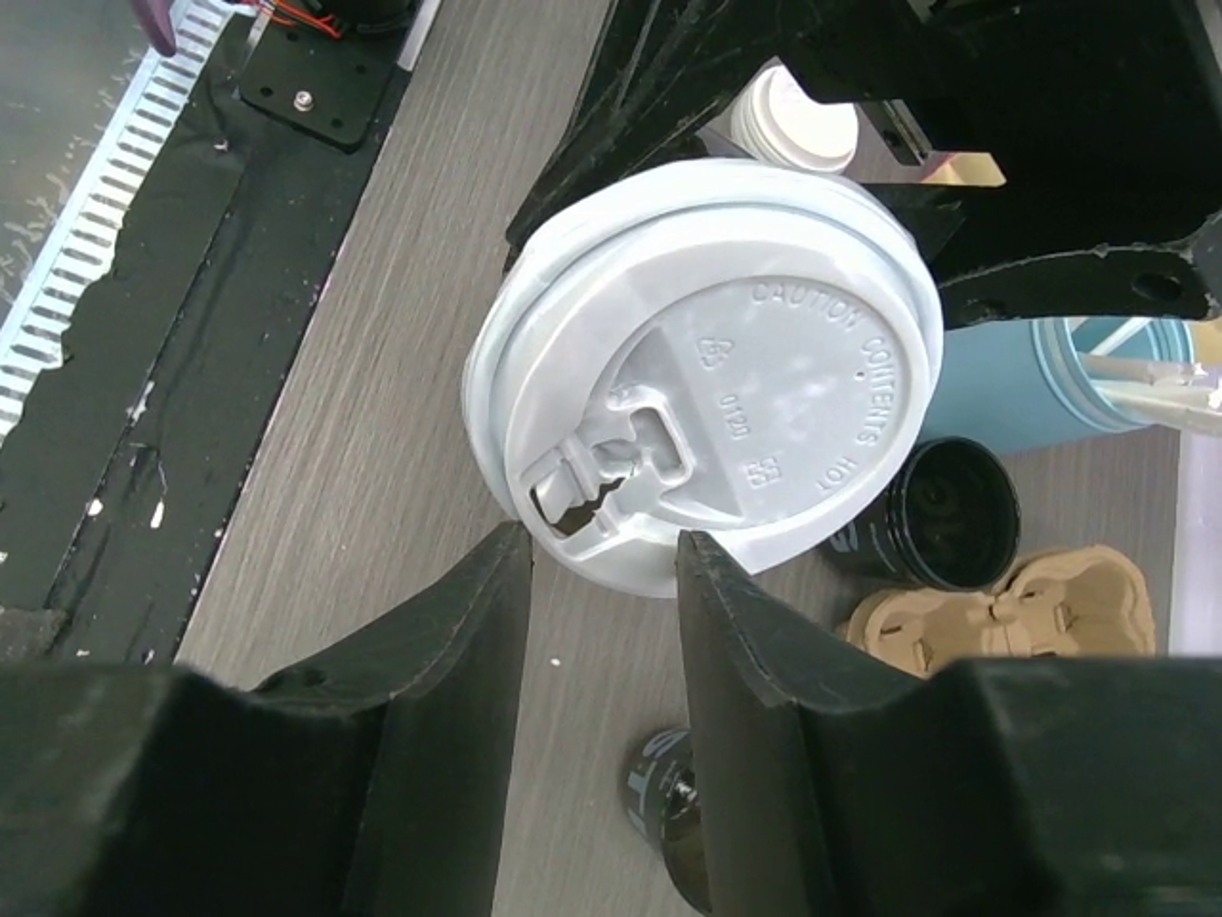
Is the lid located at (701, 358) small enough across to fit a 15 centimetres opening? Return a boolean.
True
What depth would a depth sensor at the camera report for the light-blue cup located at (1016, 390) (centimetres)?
44.4
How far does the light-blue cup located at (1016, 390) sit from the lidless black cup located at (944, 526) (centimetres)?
9.5
